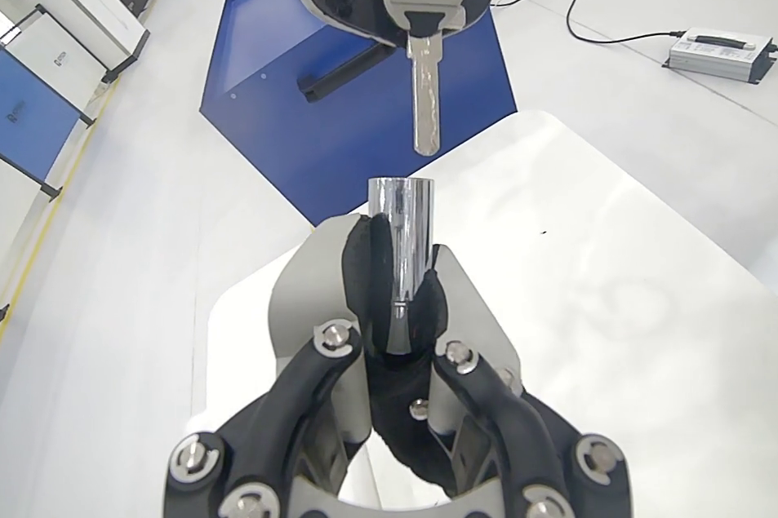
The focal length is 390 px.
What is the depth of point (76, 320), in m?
2.087
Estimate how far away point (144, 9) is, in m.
6.120
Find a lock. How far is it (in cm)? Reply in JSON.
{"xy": [400, 242], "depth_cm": 10.9}
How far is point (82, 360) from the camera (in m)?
1.848
